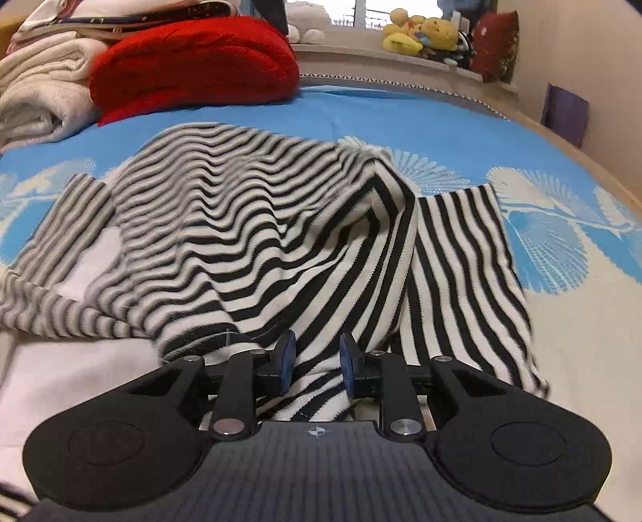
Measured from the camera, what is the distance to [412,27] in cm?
94.2

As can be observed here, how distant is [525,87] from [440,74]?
37.9cm

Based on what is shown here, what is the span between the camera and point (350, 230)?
207mm

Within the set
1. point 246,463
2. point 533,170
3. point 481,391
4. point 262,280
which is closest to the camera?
point 246,463

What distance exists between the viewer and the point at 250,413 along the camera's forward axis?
0.062 metres

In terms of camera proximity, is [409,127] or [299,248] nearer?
[299,248]

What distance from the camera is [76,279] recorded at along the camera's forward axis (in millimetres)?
185

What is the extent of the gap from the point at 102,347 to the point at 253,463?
6.32 inches

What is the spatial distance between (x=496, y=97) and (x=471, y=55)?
0.225m

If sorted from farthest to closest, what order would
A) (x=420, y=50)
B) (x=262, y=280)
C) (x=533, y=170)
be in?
(x=420, y=50) > (x=533, y=170) > (x=262, y=280)

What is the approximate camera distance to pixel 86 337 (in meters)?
0.157

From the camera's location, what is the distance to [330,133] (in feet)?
1.602

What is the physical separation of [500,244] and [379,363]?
0.192m

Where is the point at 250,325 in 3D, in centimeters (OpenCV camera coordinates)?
(-3.5, 2.9, 15.6)

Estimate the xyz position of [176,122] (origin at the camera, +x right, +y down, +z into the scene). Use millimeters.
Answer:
(-315, -329, 572)

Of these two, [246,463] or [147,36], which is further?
[147,36]

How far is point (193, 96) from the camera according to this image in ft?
2.100

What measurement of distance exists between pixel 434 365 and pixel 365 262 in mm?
111

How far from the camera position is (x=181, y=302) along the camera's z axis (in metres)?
0.158

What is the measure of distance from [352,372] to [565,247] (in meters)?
0.349

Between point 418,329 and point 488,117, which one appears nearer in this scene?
point 418,329

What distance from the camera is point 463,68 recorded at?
95.2cm

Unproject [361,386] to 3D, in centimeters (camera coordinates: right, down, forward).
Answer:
(1.3, 3.5, 8.6)
